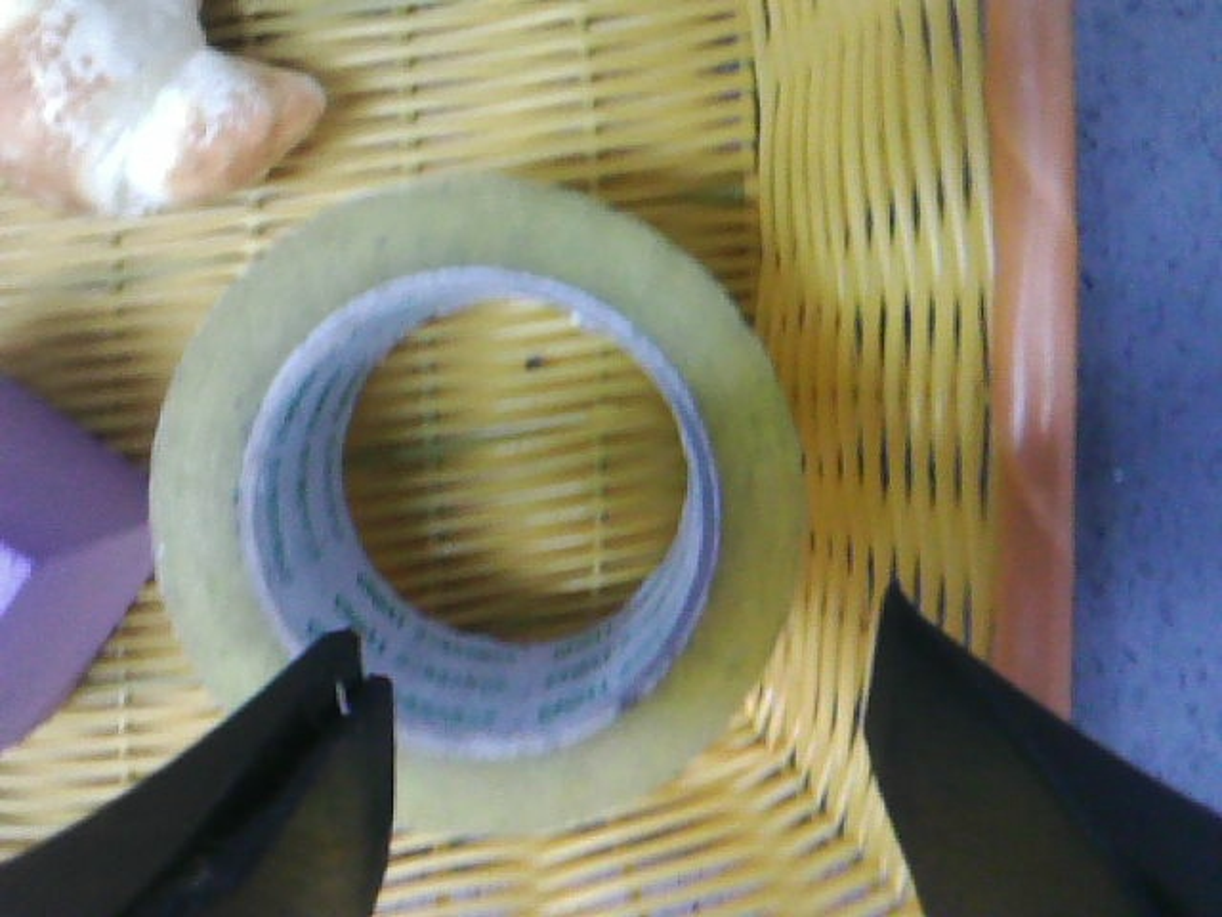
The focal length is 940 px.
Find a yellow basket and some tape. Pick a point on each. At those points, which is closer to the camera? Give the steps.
Yellow basket: pixel (799, 142), depth ≈ 19.3 cm
Tape: pixel (524, 736), depth ≈ 16.6 cm
Compare the depths: 16.6 < 19.3
Closer: tape
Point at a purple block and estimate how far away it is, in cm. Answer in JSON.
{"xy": [104, 549], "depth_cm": 18.1}
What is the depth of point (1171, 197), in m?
0.211
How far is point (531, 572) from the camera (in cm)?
21.6
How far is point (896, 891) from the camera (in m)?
0.173
